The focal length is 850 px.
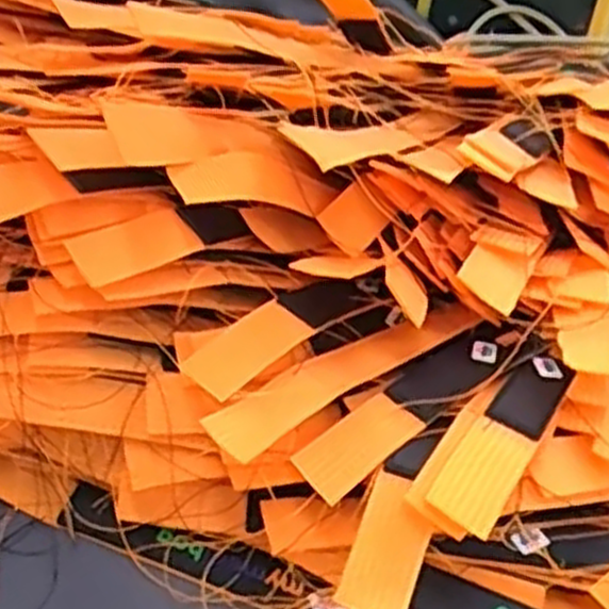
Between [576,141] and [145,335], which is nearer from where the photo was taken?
[145,335]

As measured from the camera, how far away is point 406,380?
28.5cm

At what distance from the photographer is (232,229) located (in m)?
0.302

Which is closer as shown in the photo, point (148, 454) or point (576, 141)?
point (148, 454)

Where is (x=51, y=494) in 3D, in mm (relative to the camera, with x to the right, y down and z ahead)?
(-89, 67, 286)

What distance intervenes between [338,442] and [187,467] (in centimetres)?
5.0

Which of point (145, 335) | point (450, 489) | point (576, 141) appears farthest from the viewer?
point (576, 141)

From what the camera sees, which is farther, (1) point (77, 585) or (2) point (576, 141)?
(2) point (576, 141)

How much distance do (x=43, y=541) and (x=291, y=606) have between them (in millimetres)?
87

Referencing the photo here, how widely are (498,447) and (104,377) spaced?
12.8 cm

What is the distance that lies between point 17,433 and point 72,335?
0.039 meters

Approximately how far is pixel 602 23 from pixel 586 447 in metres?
0.370

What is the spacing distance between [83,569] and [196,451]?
56 millimetres

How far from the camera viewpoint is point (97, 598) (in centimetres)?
26.6

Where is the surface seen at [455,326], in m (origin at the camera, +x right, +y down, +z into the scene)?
(0.054, 0.009, 0.319)

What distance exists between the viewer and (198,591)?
273 millimetres

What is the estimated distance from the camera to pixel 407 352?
0.299 m

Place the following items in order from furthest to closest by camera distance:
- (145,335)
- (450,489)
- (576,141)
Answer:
1. (576,141)
2. (145,335)
3. (450,489)

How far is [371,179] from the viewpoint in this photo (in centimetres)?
31.4

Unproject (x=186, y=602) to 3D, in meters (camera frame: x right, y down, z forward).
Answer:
(-0.039, 0.098, 0.270)

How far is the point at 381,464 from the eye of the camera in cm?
26.6

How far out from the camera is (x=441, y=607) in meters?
0.274

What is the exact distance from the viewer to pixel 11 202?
0.256m
